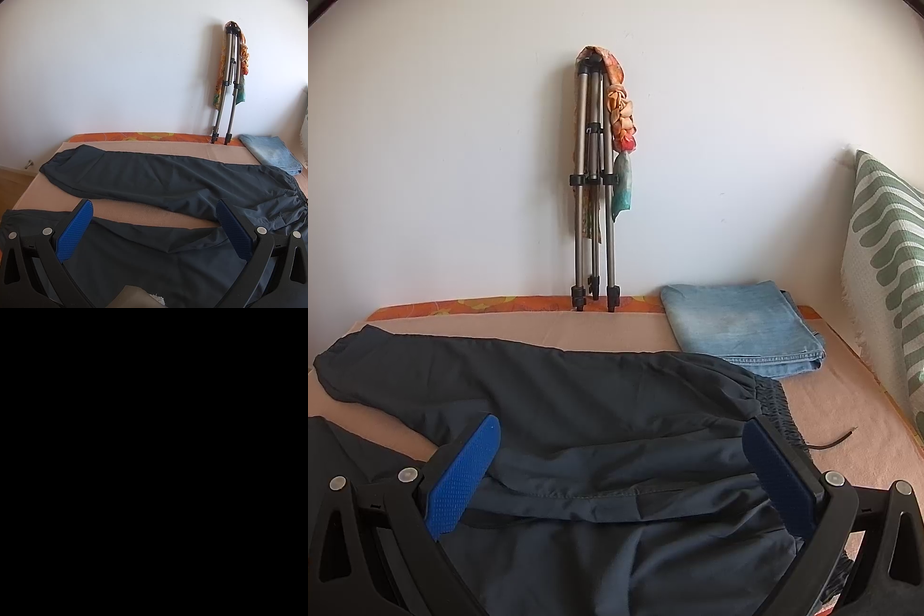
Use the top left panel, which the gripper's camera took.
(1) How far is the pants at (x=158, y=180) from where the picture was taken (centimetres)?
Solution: 36.1 centimetres.
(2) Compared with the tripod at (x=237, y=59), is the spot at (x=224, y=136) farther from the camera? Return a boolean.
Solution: True
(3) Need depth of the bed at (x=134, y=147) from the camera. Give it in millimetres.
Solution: 488 millimetres.
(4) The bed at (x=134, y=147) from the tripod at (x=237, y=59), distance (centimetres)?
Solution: 49.3 centimetres.
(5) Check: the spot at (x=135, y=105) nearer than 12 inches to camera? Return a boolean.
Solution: False
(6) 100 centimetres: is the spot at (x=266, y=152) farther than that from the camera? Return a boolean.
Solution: False
